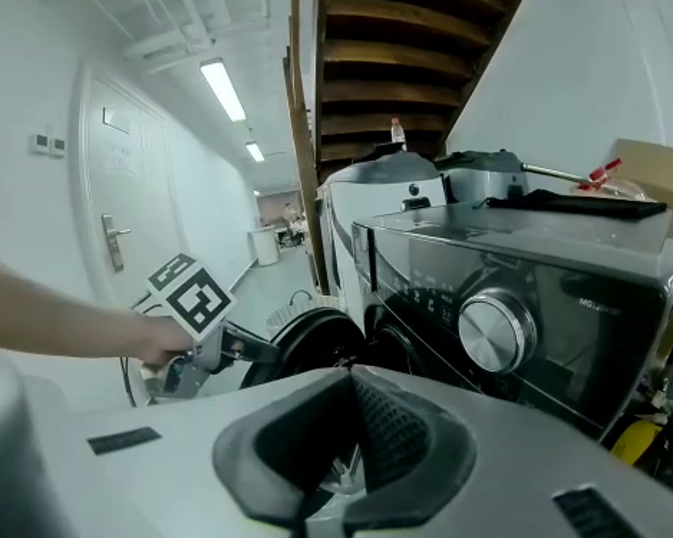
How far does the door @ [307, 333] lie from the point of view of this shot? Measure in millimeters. ~337 millimeters
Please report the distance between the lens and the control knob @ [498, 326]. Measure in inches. ~5.0 inches
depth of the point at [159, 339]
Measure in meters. ~0.208 meters
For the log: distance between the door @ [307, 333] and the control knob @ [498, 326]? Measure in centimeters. ~27.0 centimeters
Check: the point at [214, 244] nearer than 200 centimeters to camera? nope
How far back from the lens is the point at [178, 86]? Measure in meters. ~1.659 meters
